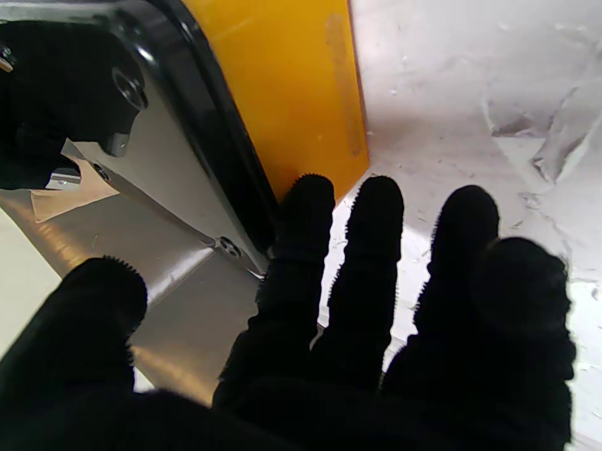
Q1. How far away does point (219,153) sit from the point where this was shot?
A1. 101 mm.

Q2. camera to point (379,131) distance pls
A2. 154 mm.

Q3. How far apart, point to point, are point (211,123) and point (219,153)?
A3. 9 mm.

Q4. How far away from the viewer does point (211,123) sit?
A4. 95 mm.

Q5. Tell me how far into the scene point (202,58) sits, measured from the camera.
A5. 87 mm.

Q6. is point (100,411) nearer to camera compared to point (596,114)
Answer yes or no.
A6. Yes.

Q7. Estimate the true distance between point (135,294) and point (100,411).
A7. 41 mm.

